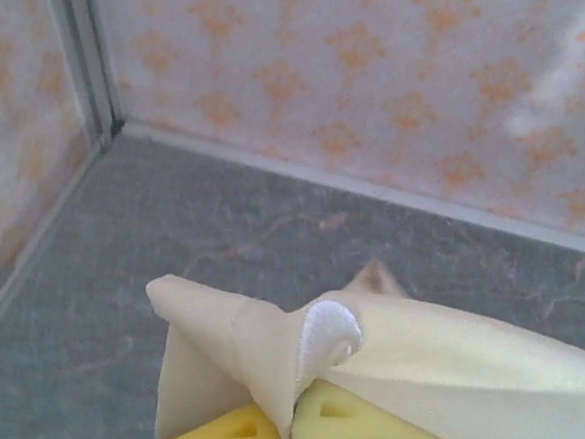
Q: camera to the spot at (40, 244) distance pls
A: Approximately 56.0 centimeters
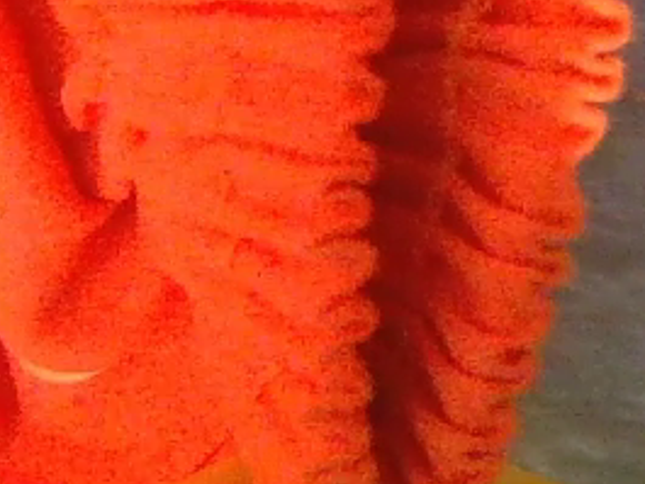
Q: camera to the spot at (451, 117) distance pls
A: Approximately 7.0 centimeters
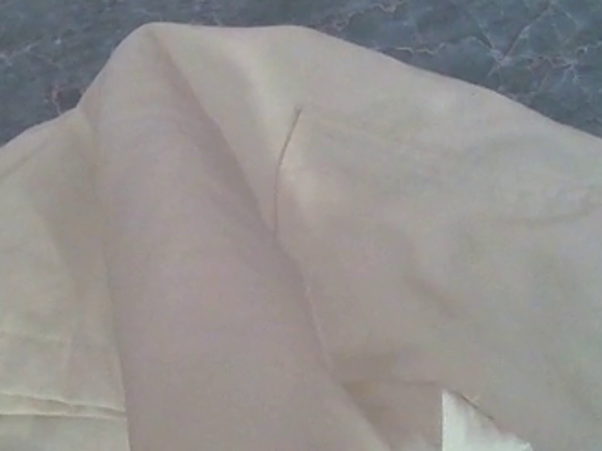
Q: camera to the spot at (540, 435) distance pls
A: Approximately 26.1 centimeters
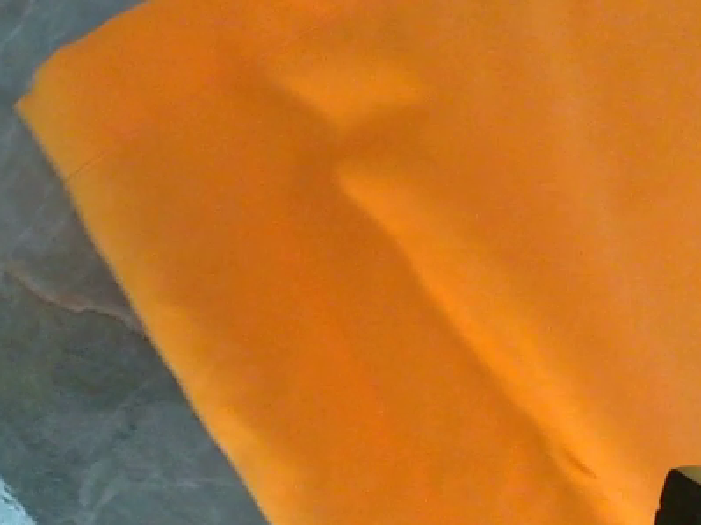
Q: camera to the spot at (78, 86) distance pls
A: Approximately 13.3 centimeters
